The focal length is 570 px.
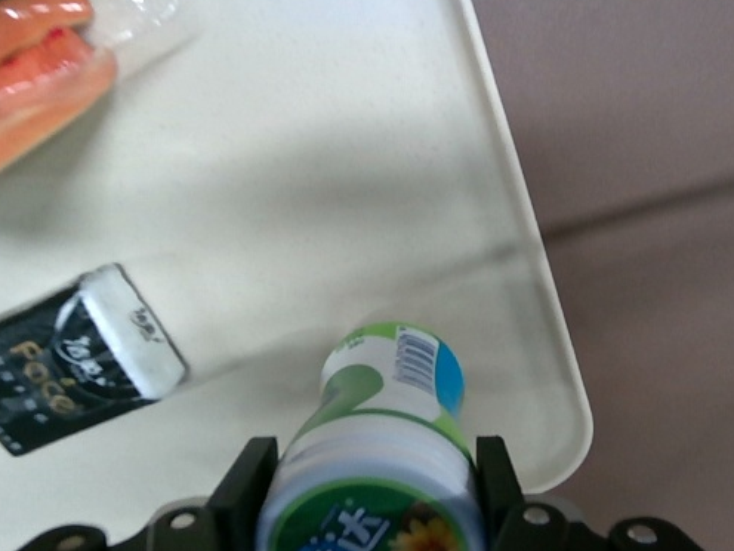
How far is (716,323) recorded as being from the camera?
215 mm

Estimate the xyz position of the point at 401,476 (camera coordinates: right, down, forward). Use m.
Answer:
(0.008, 0.043, 0.124)

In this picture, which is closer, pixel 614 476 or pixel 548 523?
pixel 548 523

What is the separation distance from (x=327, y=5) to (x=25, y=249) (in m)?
0.152

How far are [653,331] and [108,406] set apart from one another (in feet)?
0.706

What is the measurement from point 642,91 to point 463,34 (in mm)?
65

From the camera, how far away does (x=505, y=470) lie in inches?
4.84

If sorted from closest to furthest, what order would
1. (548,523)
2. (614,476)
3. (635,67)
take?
(548,523), (635,67), (614,476)

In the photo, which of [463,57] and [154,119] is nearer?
[463,57]

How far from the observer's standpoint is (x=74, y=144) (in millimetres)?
216

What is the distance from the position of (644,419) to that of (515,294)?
8.4 cm

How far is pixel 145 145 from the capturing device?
0.214 meters

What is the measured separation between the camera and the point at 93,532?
10.9 cm

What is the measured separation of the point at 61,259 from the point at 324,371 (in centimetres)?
11.9

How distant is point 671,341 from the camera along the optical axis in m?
0.220

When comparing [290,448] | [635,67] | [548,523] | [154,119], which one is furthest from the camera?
[154,119]

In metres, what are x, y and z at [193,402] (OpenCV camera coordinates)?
(-0.074, 0.054, 0.254)

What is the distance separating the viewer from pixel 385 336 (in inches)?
7.57

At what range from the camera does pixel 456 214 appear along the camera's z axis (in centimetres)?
20.9

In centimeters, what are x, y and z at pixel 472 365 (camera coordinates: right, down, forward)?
(4.4, 3.7, 23.2)

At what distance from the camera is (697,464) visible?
241 millimetres

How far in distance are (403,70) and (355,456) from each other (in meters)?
0.129

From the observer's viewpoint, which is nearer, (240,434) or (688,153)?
(688,153)
